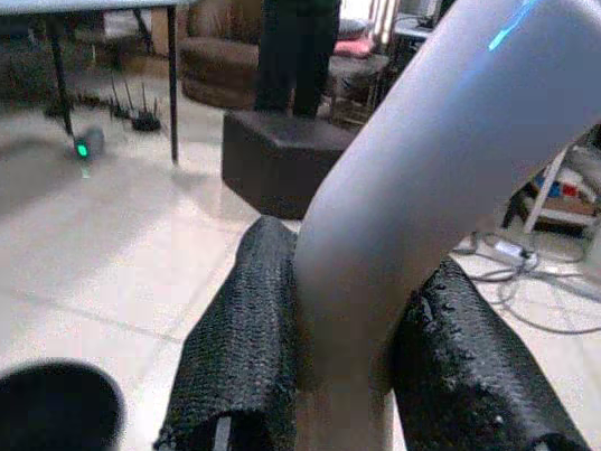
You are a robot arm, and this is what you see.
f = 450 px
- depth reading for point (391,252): 65 mm
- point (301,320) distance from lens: 76 mm
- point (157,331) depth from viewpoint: 1038 mm
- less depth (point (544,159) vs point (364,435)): Point (544,159)
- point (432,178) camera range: 62 mm
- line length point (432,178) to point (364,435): 51 mm
